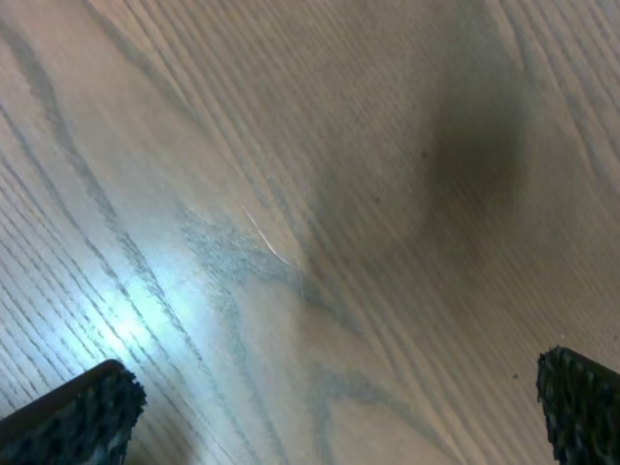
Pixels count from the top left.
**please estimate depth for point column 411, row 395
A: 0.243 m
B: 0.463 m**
A: 0.243 m

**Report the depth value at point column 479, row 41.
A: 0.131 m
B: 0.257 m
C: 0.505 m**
B: 0.257 m

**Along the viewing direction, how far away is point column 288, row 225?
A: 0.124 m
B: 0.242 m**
B: 0.242 m

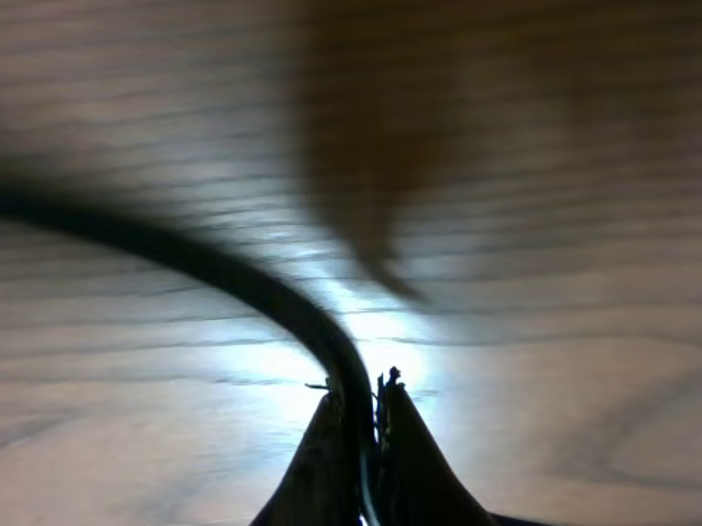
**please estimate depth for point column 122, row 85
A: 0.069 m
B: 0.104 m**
B: 0.104 m

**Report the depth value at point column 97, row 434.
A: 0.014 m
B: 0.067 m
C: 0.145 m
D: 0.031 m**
C: 0.145 m

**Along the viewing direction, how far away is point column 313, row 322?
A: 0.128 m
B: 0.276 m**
A: 0.128 m

